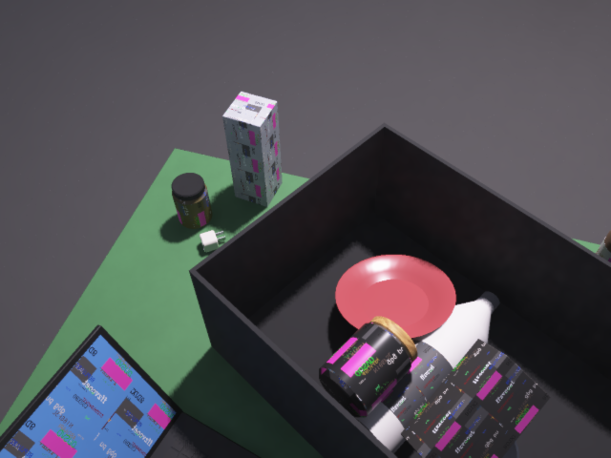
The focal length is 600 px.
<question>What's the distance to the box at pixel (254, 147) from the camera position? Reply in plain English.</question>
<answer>Somewhere near 102.2 cm.</answer>
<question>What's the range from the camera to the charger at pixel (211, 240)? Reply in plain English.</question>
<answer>Its depth is about 106.0 cm.</answer>
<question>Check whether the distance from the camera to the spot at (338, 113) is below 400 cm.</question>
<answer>yes</answer>
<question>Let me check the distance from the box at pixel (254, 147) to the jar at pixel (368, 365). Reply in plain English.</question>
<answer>I get 44.1 cm.</answer>
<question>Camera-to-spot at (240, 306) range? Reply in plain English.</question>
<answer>94.5 cm from the camera.</answer>
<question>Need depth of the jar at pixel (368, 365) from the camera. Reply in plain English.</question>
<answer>76.3 cm, roughly.</answer>
